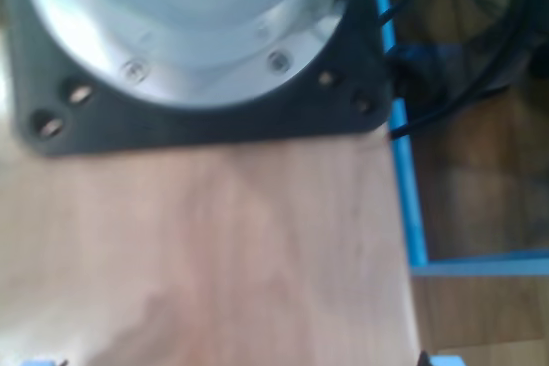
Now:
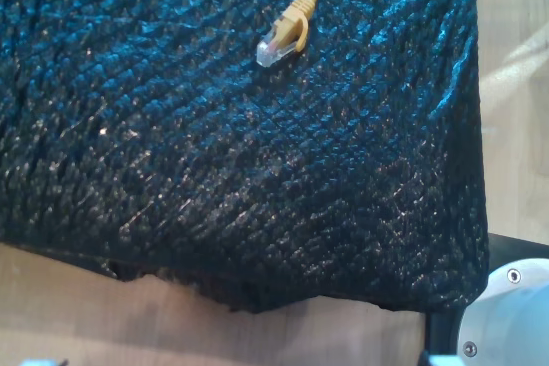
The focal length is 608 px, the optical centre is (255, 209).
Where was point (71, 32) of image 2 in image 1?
out of view
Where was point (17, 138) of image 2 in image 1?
out of view
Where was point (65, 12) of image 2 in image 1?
out of view
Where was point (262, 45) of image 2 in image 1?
out of view
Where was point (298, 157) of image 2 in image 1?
out of view
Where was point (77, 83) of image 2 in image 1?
out of view
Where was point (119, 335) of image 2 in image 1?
out of view
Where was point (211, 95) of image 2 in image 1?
out of view
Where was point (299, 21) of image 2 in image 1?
out of view
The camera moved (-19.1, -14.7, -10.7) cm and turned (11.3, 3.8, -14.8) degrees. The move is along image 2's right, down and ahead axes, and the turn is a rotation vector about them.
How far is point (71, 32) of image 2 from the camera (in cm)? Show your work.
Same point in image 1: out of view, so can't triangulate
Depth by eye ≈ 25.9 cm
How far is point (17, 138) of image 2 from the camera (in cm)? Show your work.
Same point in image 1: out of view, so can't triangulate
Depth by eye ≈ 24.0 cm
